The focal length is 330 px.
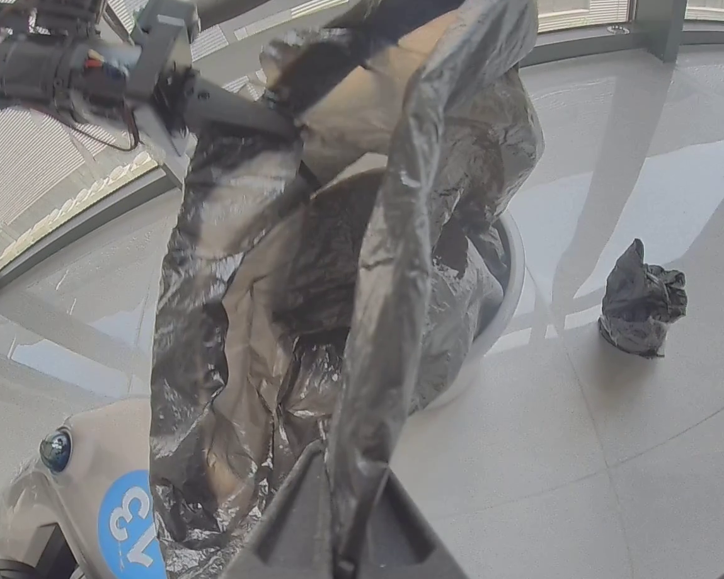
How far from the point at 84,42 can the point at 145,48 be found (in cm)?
6.1

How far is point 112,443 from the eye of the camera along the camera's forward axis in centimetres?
24.6

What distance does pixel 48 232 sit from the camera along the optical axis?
0.969 meters

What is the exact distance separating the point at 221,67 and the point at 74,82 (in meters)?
0.222

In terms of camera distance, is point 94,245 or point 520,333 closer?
point 520,333

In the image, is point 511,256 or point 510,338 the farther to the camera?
point 510,338

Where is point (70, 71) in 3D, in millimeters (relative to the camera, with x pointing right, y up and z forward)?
(-168, 126, 120)

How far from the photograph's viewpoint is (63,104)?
0.137 m

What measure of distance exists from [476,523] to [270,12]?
24.30 inches

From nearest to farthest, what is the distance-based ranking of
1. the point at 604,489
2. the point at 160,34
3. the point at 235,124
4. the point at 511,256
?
the point at 160,34, the point at 235,124, the point at 511,256, the point at 604,489

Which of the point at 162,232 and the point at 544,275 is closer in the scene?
the point at 544,275

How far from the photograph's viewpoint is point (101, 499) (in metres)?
0.206

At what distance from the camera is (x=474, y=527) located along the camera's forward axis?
0.348 metres

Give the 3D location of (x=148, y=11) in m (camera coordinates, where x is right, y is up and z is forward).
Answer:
(-0.135, 0.178, 0.139)

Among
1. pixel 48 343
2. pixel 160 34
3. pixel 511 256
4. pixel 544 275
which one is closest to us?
pixel 160 34

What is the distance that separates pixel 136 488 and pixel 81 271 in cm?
103.7

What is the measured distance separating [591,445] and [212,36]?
0.656 meters

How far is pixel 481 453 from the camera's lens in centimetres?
39.0

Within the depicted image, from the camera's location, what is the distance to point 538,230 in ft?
1.686

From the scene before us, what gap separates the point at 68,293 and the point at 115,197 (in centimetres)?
37.0

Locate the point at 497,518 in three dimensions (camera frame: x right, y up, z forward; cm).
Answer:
(17.3, -28.5, 34.6)

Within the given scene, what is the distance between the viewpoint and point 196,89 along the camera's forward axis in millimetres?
156

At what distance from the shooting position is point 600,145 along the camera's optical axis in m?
0.553
